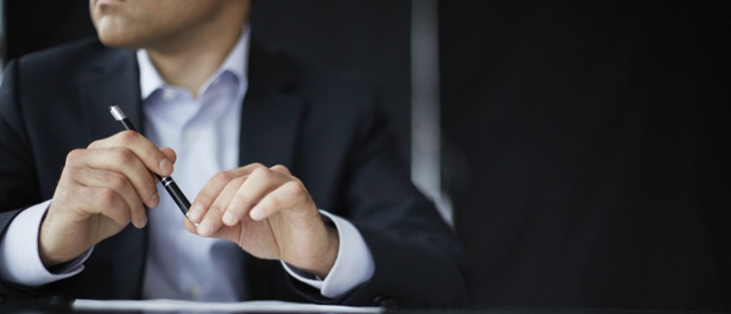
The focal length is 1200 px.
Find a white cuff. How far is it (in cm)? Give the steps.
Pixel: (344, 263)
Edges: (322, 295), (360, 232)
Size in the image = sqrt((360 - 322)^2 + (295 - 232)^2) = 74 px
True size: about 7.8 cm
Depth = focal length * true size / size in the image = 1200 * 7.8 / 74 = 126.5 cm
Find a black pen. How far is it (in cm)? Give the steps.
Pixel: (163, 180)
Edges: (112, 106), (186, 215)
Size in the image = sqrt((186 - 112)^2 + (215 - 106)^2) = 132 px
True size: about 12.8 cm
Depth = focal length * true size / size in the image = 1200 * 12.8 / 132 = 116.4 cm
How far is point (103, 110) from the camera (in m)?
1.327
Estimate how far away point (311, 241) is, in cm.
122.0
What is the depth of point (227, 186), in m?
1.144
